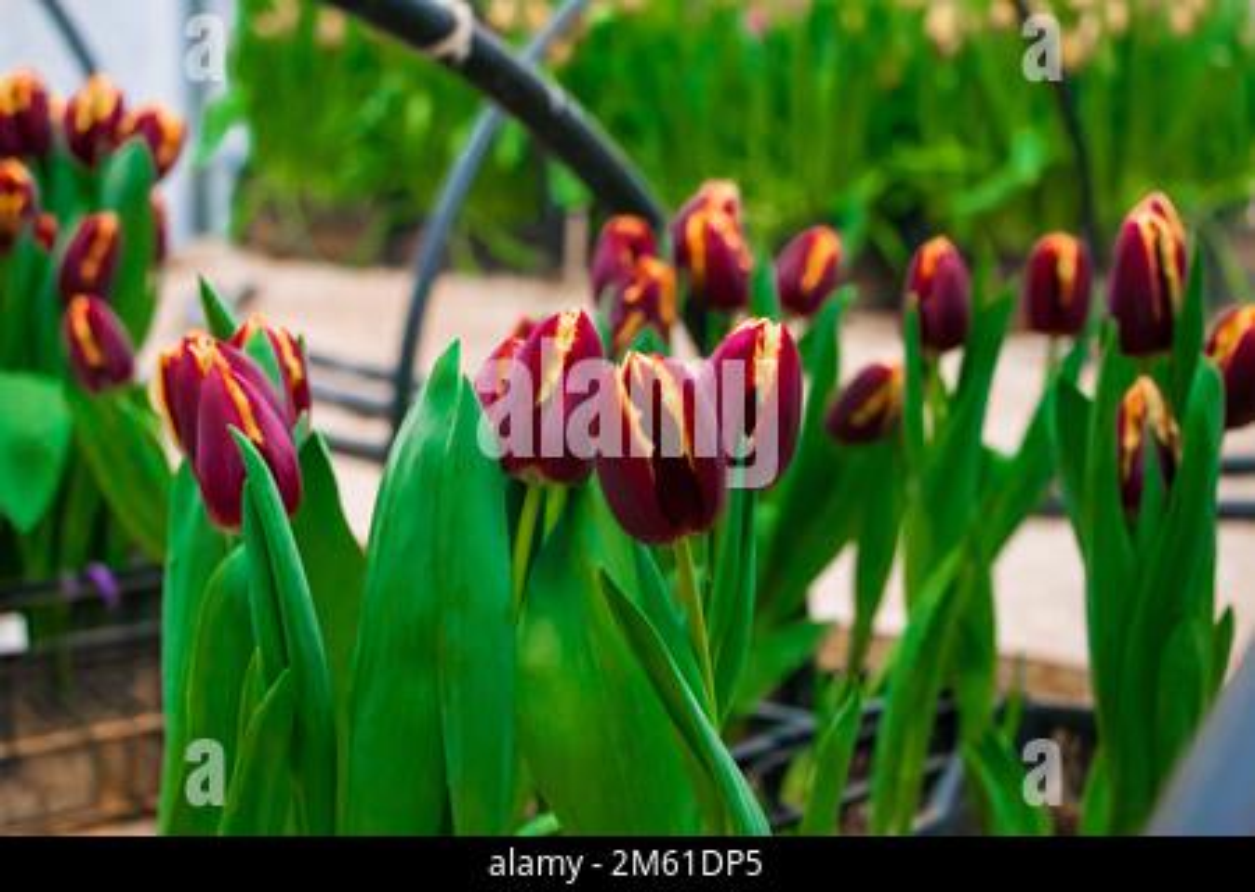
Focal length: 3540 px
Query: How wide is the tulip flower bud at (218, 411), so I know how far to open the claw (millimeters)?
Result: 31
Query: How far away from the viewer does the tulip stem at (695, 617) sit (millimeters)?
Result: 1078
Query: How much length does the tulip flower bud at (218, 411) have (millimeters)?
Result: 62
